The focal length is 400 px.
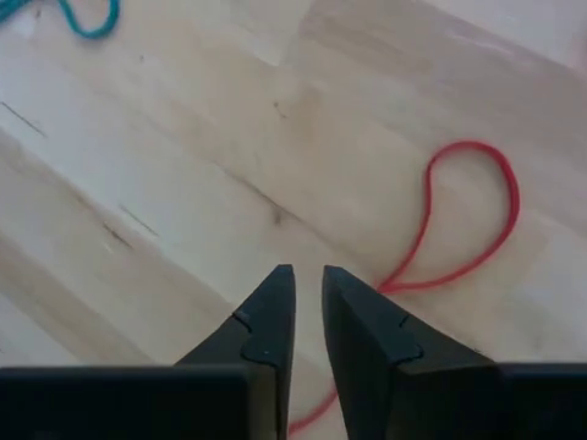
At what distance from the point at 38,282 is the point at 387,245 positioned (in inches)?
6.65

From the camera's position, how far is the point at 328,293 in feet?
0.325

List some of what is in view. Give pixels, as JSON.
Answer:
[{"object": "red band", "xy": [462, 220]}]

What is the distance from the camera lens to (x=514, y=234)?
0.135 metres

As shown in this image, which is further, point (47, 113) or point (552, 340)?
point (47, 113)

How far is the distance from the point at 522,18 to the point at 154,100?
14.1cm

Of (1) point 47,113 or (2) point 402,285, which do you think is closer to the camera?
(2) point 402,285

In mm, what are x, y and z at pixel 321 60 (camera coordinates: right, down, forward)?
(10, -60, 150)

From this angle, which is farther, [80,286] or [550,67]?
[80,286]

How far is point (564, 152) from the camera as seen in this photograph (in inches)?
5.10

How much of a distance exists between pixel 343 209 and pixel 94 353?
0.446 ft

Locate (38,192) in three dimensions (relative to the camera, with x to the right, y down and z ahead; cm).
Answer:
(-12.6, -1.4, 19.0)

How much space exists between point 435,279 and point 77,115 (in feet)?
0.561

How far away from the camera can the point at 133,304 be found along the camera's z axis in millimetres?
178

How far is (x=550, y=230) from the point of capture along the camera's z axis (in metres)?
0.132

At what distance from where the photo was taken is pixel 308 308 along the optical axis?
15.5cm

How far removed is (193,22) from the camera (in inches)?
6.44

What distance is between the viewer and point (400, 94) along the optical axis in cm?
14.3
